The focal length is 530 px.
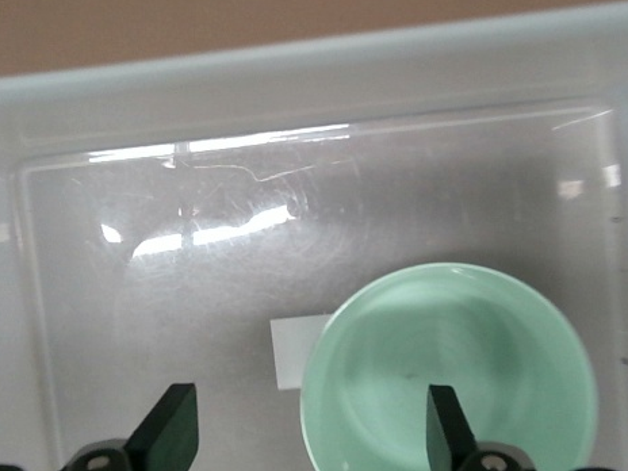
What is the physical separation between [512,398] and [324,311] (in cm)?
10.1

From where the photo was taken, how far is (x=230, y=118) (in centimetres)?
23.3

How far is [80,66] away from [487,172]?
20.7cm

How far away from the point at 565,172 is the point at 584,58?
73mm

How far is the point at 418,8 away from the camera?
0.814 ft

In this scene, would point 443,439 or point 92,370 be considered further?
point 92,370

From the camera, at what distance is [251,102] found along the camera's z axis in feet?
0.69

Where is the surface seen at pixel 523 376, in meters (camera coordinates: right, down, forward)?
(0.099, 0.067, 0.244)

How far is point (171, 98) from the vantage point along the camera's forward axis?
191 millimetres

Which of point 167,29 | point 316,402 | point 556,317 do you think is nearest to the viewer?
point 556,317

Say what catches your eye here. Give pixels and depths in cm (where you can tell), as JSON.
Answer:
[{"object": "white label", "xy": [297, 352]}, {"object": "bowl", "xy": [509, 359], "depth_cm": 24.6}]

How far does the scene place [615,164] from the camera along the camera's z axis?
0.24 meters

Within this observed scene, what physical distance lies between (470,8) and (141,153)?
6.87 inches

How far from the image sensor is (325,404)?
246 millimetres

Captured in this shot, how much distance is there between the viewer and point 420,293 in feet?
0.83

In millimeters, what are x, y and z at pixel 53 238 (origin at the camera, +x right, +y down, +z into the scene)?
(-130, 2, 268)

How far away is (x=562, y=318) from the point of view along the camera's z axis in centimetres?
21.1

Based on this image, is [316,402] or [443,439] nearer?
[443,439]
